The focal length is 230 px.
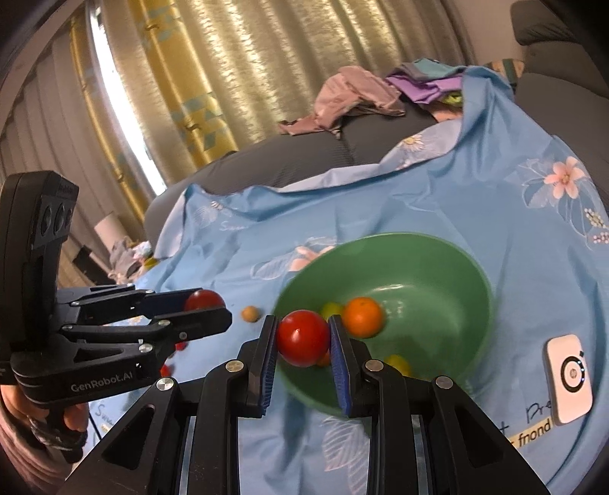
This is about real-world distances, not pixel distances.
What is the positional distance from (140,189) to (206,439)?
134.8cm

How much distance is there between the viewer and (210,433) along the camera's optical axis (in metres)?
0.046

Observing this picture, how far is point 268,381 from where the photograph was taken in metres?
0.079

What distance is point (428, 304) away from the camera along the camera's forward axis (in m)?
0.237

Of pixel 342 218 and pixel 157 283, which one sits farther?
pixel 157 283

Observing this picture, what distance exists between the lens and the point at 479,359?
11.1 cm

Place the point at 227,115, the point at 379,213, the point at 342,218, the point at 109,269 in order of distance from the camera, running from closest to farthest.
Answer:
the point at 379,213
the point at 342,218
the point at 227,115
the point at 109,269

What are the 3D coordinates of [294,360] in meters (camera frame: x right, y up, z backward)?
(-0.004, -0.047, -0.104)

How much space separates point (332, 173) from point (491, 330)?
21.20 inches

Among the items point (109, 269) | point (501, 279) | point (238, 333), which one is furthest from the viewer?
point (109, 269)

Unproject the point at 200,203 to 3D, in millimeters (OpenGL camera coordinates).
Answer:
(-315, 175, -652)

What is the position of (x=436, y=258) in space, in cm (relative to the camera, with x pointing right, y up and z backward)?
(14.3, 0.3, -22.3)

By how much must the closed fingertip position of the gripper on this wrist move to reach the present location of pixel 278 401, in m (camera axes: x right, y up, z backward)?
(-0.025, -0.094, -0.061)

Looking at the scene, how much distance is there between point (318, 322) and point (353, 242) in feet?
0.599

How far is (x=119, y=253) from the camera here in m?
0.723

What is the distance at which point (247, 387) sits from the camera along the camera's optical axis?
0.072 metres

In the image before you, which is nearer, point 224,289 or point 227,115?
point 224,289

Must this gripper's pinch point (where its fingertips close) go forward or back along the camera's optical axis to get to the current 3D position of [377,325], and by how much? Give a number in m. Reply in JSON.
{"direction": "forward", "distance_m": 0.101}

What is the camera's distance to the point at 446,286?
220 millimetres

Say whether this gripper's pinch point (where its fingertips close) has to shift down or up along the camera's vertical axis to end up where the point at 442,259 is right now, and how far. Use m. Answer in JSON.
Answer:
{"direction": "up", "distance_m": 0.038}

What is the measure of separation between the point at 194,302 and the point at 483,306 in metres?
0.222

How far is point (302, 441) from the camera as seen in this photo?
0.172m

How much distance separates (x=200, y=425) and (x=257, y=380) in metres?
0.027

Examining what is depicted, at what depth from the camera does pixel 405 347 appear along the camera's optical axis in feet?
0.705

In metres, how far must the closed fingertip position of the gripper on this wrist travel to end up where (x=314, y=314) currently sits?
0.022

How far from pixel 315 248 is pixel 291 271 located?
70 mm

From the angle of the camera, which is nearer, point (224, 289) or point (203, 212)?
point (224, 289)
